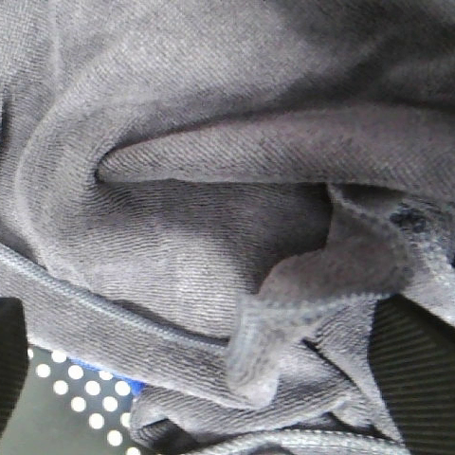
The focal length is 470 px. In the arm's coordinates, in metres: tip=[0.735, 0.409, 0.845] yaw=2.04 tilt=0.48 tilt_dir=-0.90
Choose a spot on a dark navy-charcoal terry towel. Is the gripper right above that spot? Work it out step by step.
Dark navy-charcoal terry towel: pixel (182, 122)
Spot straight below the gripper: (270, 232)
Error right in the image ≈ -0.029 m
Error up in the image ≈ 0.040 m
Image right, in the arm's axes = (cos(yaw), sin(yaw)) = (cos(2.04), sin(2.04)) = (-0.452, 0.892)
Image up, in the arm's axes = (-sin(yaw), cos(yaw)) = (-0.892, -0.452)
Move = error right · image right + error up · image up = -0.029 · (-0.452, 0.892) + 0.040 · (-0.892, -0.452) = (-0.023, -0.044) m
Goal = tip + move = (0.735, 0.409) + (-0.023, -0.044) = (0.712, 0.365) m
Length of the move = √((-0.023)² + (-0.044)²) = 0.050 m
Lined up (within 0.02 m)? 0.050 ≥ 0.02, so no
